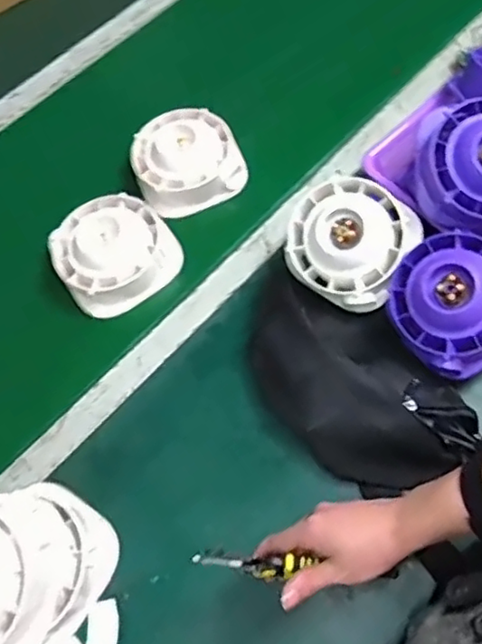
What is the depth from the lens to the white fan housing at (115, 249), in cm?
77.5
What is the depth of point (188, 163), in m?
0.807
